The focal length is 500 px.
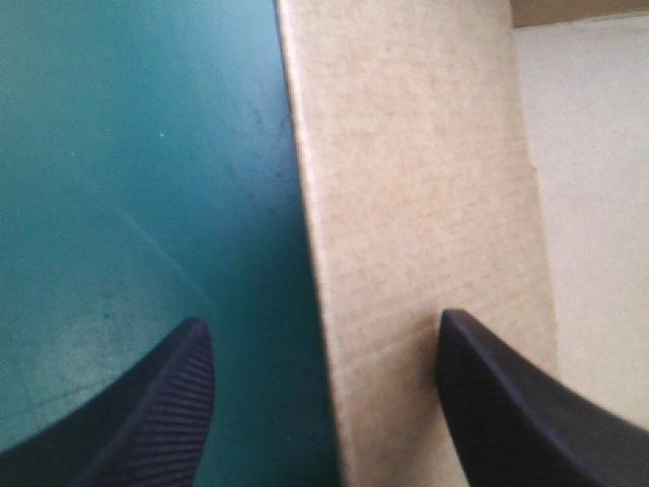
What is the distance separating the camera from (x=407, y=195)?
0.12 meters

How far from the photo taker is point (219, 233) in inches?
8.30

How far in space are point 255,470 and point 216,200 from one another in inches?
4.58

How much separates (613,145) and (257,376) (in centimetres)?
17.4

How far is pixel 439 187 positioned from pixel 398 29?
4.2cm

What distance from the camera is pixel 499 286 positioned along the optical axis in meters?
0.16

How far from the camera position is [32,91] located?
0.21 meters

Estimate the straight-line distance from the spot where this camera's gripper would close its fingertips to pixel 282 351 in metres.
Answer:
0.10

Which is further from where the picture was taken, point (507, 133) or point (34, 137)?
point (34, 137)

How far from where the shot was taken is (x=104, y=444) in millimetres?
70

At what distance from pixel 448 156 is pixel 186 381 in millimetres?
91

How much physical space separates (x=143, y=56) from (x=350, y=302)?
154 mm

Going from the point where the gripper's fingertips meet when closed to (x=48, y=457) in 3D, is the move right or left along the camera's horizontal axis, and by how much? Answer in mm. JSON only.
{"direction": "left", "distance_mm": 37}

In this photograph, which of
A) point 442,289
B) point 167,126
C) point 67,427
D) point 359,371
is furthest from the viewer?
point 167,126

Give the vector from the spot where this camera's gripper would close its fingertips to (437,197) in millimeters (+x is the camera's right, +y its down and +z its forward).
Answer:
(30, -37, 15)

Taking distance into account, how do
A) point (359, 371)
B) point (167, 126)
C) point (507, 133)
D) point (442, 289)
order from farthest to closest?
point (167, 126) → point (507, 133) → point (442, 289) → point (359, 371)

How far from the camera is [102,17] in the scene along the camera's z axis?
8.10 inches

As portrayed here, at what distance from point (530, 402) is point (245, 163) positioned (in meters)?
0.15

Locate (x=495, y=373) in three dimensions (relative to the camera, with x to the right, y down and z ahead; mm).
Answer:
(30, 27, 87)

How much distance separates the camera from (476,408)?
0.312 feet

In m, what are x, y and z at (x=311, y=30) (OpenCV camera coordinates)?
(-0.002, -0.038, 0.102)

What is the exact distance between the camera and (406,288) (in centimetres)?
11.9

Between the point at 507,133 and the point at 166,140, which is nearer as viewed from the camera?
the point at 507,133

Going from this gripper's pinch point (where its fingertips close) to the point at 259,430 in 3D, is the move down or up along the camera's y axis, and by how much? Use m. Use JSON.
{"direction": "down", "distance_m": 0.059}

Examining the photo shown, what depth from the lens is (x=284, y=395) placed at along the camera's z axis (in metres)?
0.21

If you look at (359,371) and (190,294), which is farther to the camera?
(190,294)

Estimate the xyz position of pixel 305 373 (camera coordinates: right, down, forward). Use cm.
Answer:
(-0.6, 6.6, 21.4)
